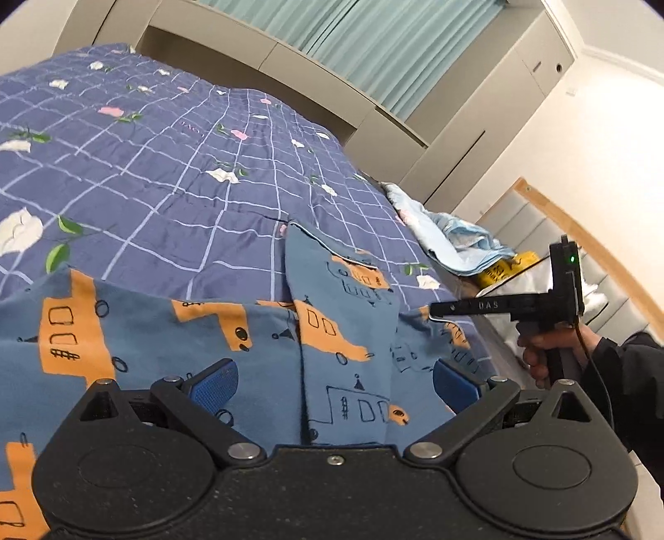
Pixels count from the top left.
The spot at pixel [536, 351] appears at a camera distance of 0.294 meters.
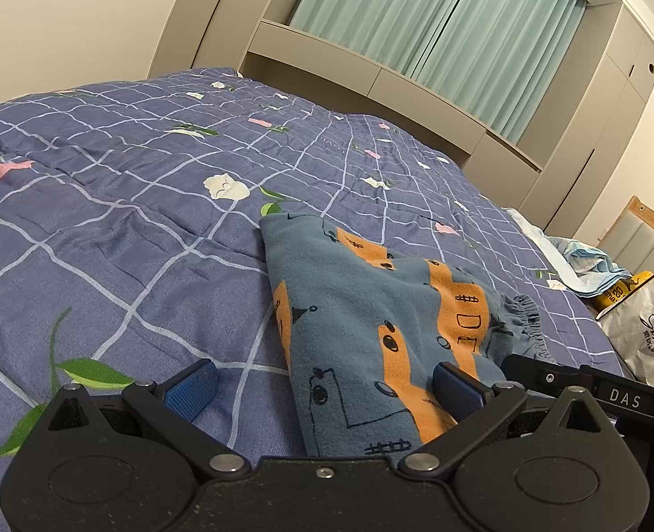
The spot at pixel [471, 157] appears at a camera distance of 1.726 meters.
